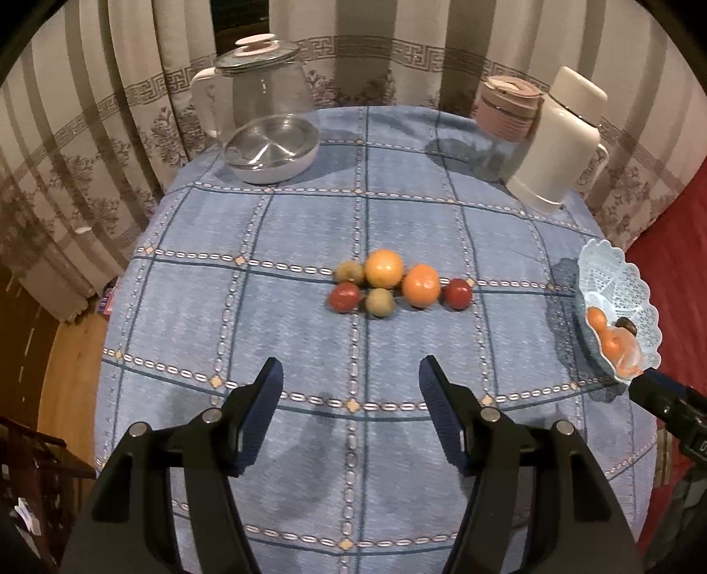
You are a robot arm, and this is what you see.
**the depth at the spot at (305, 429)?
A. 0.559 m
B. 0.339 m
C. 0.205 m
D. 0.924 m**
C.

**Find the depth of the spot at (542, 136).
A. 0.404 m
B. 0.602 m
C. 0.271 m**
C.

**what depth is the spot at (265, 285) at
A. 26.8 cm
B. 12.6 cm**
A.

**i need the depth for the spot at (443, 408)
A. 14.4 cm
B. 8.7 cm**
B.

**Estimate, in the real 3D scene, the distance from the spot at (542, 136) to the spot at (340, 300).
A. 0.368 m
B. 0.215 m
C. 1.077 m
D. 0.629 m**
A.

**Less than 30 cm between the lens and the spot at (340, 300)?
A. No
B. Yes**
B.

